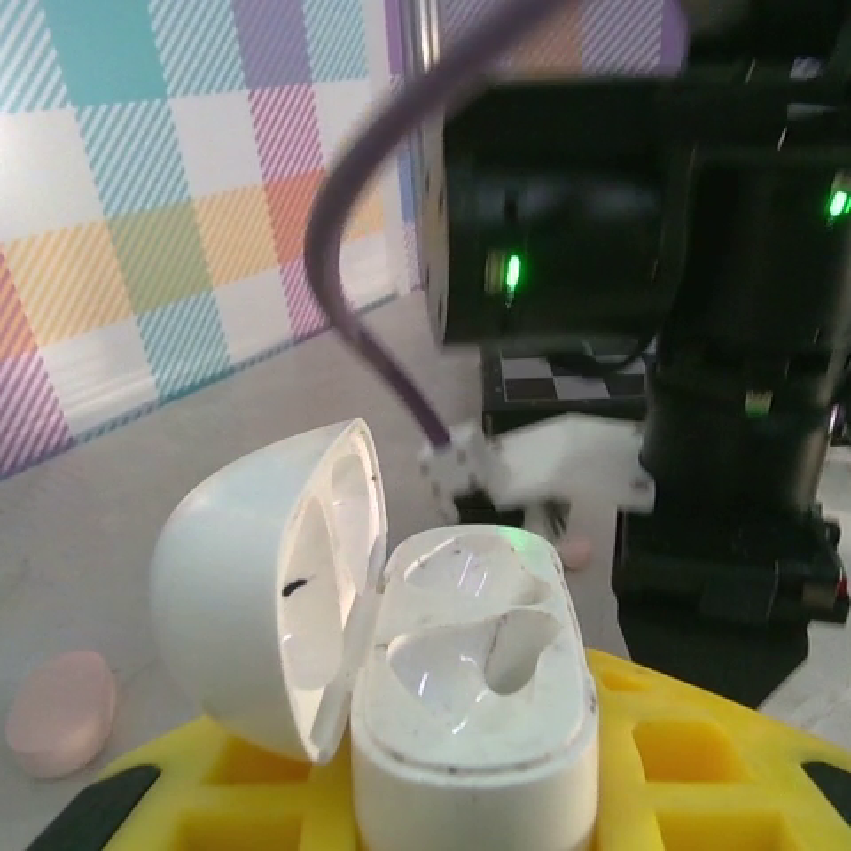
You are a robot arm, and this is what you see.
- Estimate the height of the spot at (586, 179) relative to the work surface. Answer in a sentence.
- It's 25.6 cm up.
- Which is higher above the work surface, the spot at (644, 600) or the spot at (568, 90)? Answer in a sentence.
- It's the spot at (568, 90).
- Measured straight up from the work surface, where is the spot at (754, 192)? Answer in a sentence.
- It's 24.9 cm up.
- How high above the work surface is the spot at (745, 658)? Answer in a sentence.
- It's 11.1 cm up.
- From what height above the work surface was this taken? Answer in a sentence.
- The camera is at 28.5 cm.
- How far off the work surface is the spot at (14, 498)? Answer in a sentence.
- It's 0.0 cm up.
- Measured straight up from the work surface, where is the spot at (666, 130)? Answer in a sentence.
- Its height is 26.5 cm.
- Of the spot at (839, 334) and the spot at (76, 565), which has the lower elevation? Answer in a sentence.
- The spot at (76, 565) is lower.
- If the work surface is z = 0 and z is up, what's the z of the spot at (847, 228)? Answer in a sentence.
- Its height is 24.1 cm.
